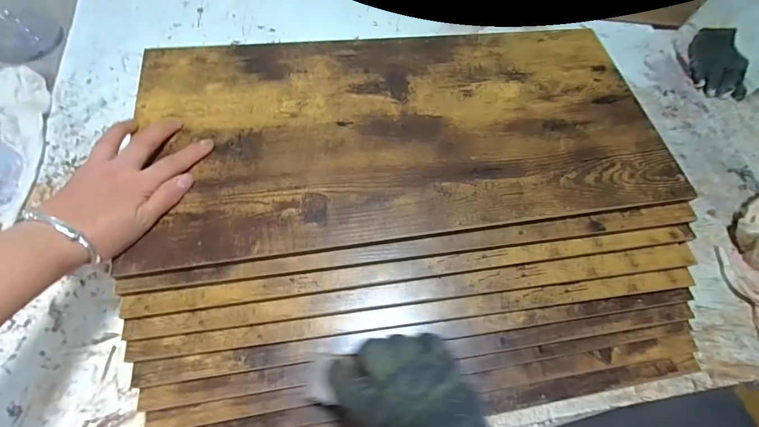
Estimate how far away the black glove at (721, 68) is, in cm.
67.7
